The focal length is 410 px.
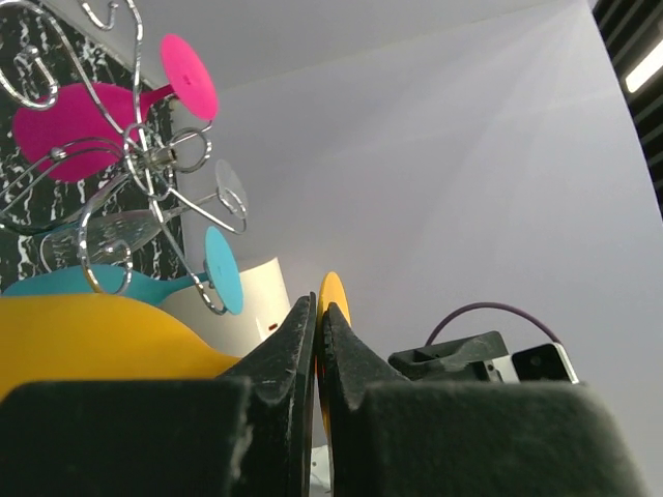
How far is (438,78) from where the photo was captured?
34.57 inches

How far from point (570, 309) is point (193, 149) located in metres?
0.902

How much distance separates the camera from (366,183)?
88.3cm

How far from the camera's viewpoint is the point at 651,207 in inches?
28.38

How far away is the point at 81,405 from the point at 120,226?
387 mm

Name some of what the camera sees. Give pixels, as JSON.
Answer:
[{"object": "yellow disc", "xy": [333, 295]}]

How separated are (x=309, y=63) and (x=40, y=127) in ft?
2.378

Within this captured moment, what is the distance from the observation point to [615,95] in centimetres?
77.1

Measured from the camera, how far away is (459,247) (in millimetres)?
809

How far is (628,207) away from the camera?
0.731 meters

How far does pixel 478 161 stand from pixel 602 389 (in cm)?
47.8

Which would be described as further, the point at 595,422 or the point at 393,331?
the point at 393,331

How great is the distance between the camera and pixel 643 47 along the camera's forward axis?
7.718 ft

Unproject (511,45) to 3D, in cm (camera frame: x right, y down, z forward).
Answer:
(39.7, -43.8, 85.1)

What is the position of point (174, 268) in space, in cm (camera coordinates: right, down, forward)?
(-32.0, 3.7, 86.6)

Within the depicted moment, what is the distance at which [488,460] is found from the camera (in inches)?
1.15

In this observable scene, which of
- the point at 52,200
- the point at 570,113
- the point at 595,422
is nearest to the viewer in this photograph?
the point at 595,422

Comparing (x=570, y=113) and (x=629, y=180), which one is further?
(x=570, y=113)
